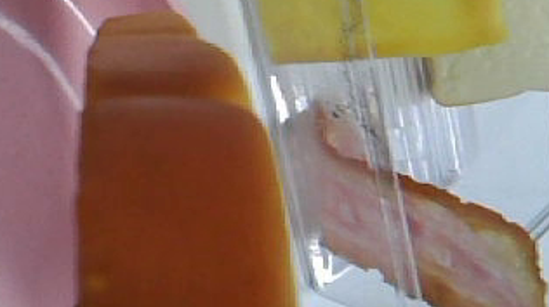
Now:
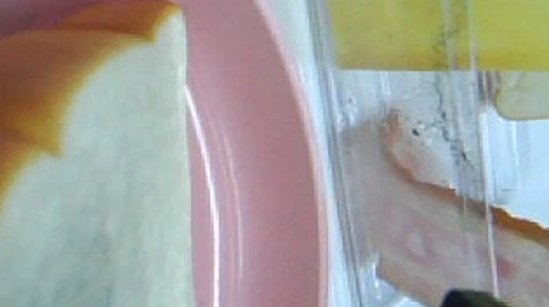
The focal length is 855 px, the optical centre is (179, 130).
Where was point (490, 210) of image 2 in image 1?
[398, 177]
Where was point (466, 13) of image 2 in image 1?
[361, 10]
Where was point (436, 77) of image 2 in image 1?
[345, 66]
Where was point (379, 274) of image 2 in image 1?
[322, 243]
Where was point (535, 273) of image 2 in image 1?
[437, 228]
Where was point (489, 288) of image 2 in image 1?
[404, 246]
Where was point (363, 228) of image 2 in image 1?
[305, 202]
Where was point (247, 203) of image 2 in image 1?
hidden
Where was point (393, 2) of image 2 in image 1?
[307, 5]
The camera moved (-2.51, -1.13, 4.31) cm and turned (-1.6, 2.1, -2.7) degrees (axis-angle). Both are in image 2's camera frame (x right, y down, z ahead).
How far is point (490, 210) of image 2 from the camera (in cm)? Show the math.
Same point in image 1: (398, 177)
Lens distortion: small
Corrected for the turn = (398, 177) rotated by (1.6, -2.1, 2.7) degrees = (363, 162)
Shift in x = 363 - 490 = -127 px
Pixels from centre = 363 - 179 = 184 px
Depth = (focal length * move right - pixels from centre * move ahead) / shift = (855 * (-2.51) - 184 * 4.31) / (-127) = (-2146.05 - 793.04) / (-127) = -2939.09 / (-127) = 23.1 cm
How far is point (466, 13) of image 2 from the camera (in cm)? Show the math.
Same point in image 1: (361, 10)
Lens distortion: small
Corrected for the turn = (361, 10) rotated by (1.6, -2.1, 2.7) degrees = (335, -6)
Shift in x = 335 - 466 = -131 px
Pixels from centre = 335 - 179 = 156 px
Depth = (focal length * move right - pixels from centre * move ahead) / shift = (855 * (-2.51) - 156 * 4.31) / (-131) = (-2146.05 - 672.36) / (-131) = -2818.41 / (-131) = 21.5 cm
